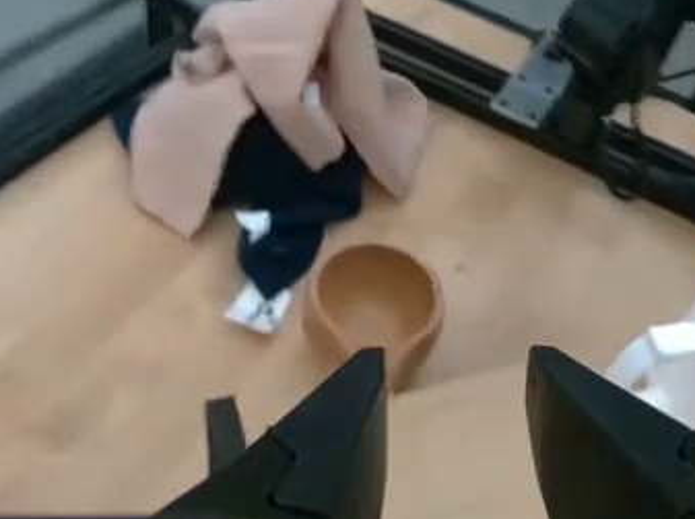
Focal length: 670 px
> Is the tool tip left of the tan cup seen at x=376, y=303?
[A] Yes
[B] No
[B] No
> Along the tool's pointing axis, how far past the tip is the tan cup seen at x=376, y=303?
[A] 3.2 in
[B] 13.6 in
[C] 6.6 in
[B] 13.6 in
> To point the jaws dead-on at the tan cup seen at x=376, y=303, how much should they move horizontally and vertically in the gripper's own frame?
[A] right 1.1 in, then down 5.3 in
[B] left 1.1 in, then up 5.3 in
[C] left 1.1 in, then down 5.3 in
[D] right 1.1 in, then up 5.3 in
[C] left 1.1 in, then down 5.3 in
